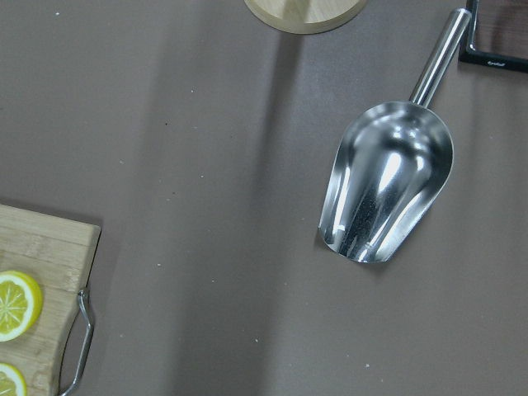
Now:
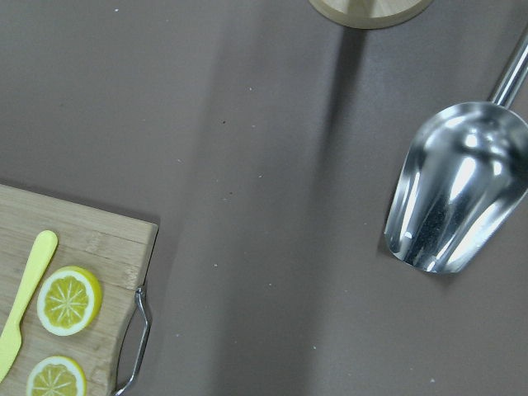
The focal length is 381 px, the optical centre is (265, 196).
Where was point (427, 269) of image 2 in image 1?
[359, 259]
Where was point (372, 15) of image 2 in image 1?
[306, 20]
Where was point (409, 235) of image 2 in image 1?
[342, 228]
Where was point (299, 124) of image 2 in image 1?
[240, 125]
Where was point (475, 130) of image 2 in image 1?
[400, 128]
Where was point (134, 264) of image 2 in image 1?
[75, 266]
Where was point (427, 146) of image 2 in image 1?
[356, 143]
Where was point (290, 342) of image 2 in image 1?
[234, 337]
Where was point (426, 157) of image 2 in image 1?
[356, 153]
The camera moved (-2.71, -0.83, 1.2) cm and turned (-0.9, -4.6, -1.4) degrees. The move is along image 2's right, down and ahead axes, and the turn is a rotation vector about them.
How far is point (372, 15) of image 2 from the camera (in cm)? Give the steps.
Same point in image 1: (306, 20)
Lens distortion: small
Corrected for the turn = (306, 20) rotated by (0.9, 4.6, 1.4) degrees = (342, 12)
Parallax in x = 342 - 372 = -30 px
Pixels from centre = 342 - 265 = 77 px
Depth = (focal length * move right - pixels from centre * move ahead) / parallax = (381 * (-2.71) - 77 * 1.2) / (-30) = (-1032.51 - 92.4) / (-30) = -1124.91 / (-30) = 37.5 cm
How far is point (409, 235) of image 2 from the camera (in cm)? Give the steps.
Same point in image 1: (342, 228)
Lens distortion: small
Corrected for the turn = (342, 228) rotated by (0.9, 4.6, 1.4) degrees = (374, 225)
Parallax in x = 374 - 409 = -35 px
Pixels from centre = 374 - 265 = 109 px
Depth = (focal length * move right - pixels from centre * move ahead) / parallax = (381 * (-2.71) - 109 * 1.2) / (-35) = (-1032.51 - 130.8) / (-35) = -1163.31 / (-35) = 33.2 cm
